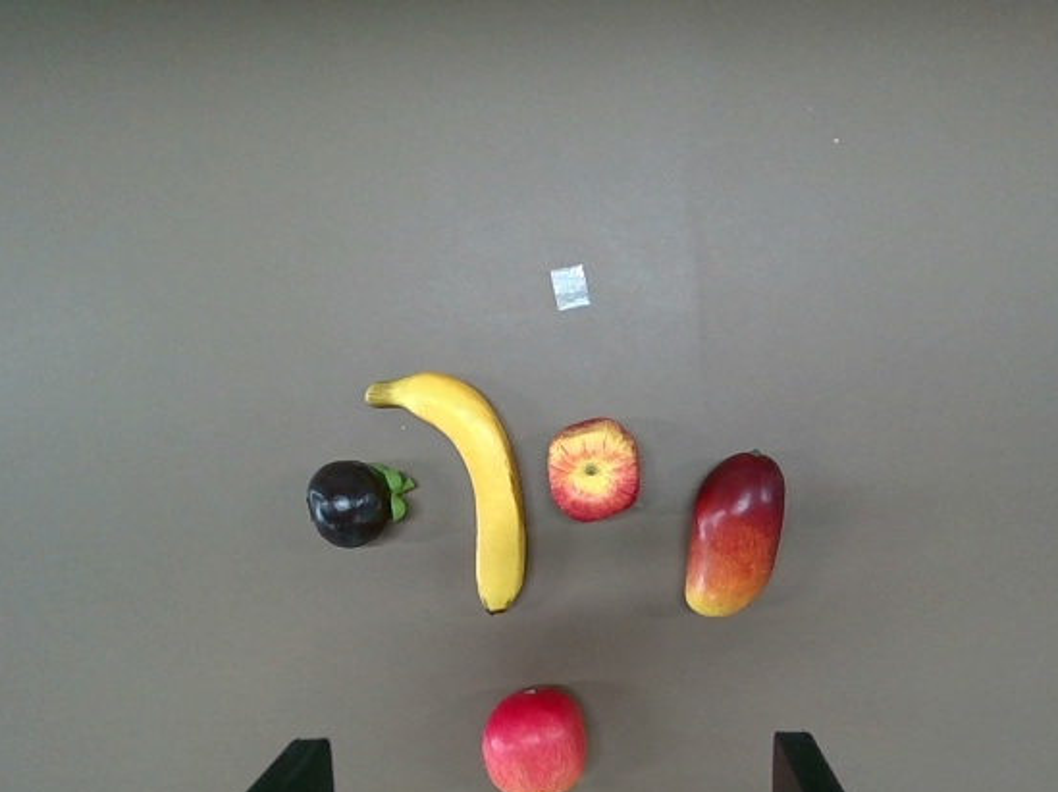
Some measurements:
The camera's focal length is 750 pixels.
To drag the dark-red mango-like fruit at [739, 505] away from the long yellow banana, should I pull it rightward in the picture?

Yes.

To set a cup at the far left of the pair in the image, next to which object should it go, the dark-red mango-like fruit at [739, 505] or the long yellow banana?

The long yellow banana.

